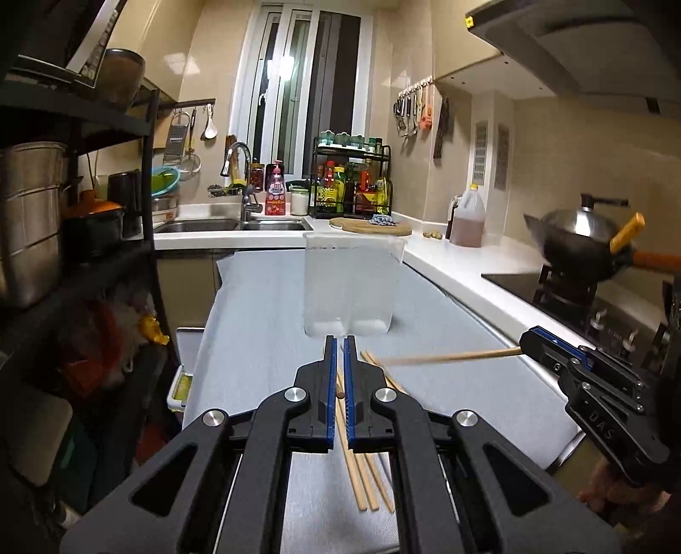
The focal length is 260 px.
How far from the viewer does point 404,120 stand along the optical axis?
3.635 feet

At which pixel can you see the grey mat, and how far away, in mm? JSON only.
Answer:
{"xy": [255, 341], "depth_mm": 370}

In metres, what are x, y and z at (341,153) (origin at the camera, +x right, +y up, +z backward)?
(0.000, 0.622, -1.210)

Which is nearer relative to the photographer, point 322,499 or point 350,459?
point 322,499

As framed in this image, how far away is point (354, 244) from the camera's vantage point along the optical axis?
361 mm

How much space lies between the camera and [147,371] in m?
0.63

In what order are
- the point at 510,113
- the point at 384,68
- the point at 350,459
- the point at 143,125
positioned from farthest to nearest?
the point at 384,68 > the point at 510,113 > the point at 143,125 > the point at 350,459

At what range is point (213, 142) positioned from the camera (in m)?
1.11

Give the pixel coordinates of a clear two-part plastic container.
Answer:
(353, 285)

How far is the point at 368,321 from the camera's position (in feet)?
1.36

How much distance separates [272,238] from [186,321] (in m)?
0.45

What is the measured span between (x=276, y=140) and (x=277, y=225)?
539 millimetres

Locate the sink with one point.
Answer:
[230, 224]

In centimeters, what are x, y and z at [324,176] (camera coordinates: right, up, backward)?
(-8.5, 49.1, -121.1)

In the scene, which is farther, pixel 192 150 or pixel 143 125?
pixel 192 150

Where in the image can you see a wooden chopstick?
(343,415)

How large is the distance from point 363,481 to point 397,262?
29.9 cm

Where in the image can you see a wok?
[583, 247]

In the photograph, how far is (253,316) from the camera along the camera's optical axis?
0.44 m

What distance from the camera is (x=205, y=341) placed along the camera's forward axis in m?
0.36

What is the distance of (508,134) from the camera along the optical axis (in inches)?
33.64

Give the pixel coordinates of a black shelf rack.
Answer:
[106, 262]

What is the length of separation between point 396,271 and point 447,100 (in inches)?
37.72
